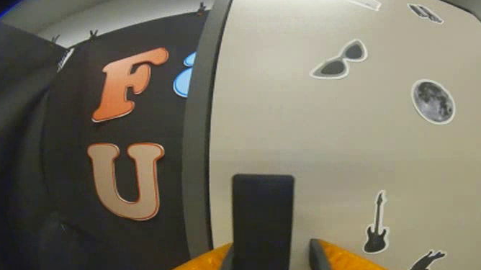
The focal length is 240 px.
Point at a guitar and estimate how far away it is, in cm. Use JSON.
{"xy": [375, 224], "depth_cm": 14.2}
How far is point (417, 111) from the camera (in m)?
0.15
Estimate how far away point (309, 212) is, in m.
0.14
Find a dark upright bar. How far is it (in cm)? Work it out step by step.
Pixel: (263, 245)
Edge pixels: (232, 246), (291, 246)
Apparent size = 291 - 232 = 59 px
Real size: about 2.9 cm
Depth = focal length * real size / apparent size = 240 * 2.9 / 59 = 11.8 cm
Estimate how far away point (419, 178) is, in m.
0.14
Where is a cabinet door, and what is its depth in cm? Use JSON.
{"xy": [369, 140], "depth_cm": 13.5}
